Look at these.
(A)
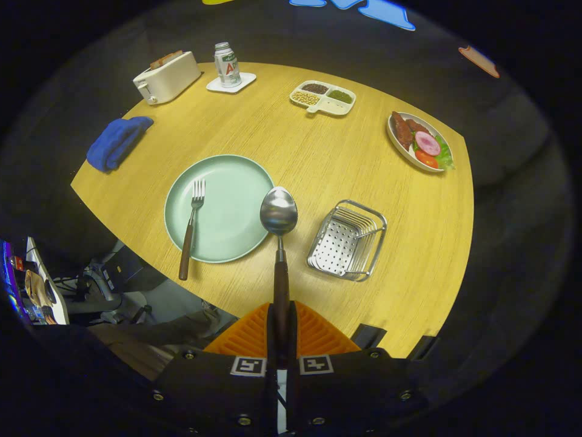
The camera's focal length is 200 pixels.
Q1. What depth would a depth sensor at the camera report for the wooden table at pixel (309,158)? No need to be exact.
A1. Approximately 38 centimeters.

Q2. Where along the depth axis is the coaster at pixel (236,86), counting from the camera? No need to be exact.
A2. 44 centimeters, roughly.

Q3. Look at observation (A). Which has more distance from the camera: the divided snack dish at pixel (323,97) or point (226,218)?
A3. That's the divided snack dish at pixel (323,97).

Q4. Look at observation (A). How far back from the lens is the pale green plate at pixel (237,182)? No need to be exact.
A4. That's 35 centimeters.

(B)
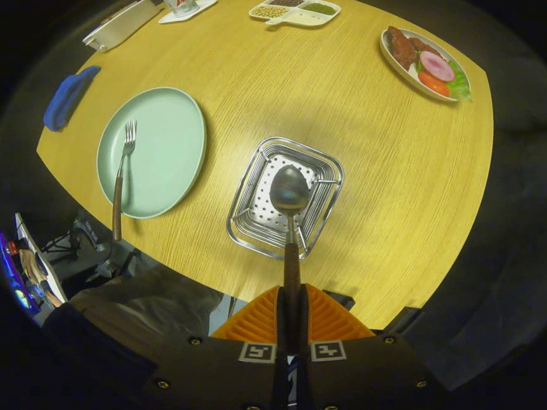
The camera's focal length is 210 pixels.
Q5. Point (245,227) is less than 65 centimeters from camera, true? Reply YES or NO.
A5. YES

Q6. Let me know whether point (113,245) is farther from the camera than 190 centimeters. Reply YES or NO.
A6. NO

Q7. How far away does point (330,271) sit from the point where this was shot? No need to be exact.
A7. It's roughly 27 centimeters from the lens.

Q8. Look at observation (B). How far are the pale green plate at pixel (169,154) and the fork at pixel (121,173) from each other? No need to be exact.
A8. 9 centimeters

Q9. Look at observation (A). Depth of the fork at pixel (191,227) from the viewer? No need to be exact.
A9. Estimated at 30 centimeters.

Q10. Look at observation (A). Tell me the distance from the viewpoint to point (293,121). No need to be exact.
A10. That's 41 centimeters.

